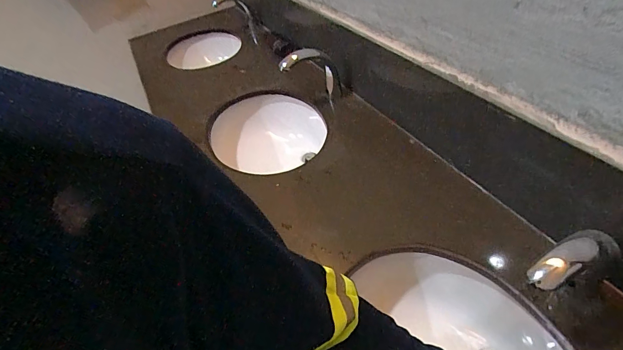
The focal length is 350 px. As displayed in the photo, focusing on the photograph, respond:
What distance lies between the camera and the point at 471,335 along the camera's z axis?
703mm

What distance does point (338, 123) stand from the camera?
108.3cm

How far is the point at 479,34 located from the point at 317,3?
0.586 meters

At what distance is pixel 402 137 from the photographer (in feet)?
3.019

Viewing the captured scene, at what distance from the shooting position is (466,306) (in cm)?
70.1

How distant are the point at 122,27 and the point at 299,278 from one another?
1.853 metres

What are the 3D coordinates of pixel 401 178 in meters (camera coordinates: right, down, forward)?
(0.217, 0.009, 0.846)

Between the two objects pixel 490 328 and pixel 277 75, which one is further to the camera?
pixel 277 75

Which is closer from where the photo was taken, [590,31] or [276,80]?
[590,31]

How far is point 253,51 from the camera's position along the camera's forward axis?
1.546 metres

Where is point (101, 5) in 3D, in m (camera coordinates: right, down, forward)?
(-0.989, -0.796, 1.640)

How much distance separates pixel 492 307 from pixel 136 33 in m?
1.867

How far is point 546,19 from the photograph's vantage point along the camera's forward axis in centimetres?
51.6

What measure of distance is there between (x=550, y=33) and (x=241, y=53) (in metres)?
1.313

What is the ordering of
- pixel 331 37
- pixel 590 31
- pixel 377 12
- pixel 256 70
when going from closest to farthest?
pixel 590 31
pixel 377 12
pixel 331 37
pixel 256 70

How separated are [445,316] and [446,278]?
8.9 centimetres

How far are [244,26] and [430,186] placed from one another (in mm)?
1156

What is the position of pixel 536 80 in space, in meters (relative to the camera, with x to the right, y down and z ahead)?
(0.372, -0.156, 0.577)

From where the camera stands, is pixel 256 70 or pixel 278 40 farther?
pixel 256 70

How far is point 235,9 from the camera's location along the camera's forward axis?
5.099 ft

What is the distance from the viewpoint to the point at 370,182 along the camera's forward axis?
2.817ft

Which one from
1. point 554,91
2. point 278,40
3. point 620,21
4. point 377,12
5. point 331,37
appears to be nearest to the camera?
point 620,21

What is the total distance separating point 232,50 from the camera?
5.274 feet
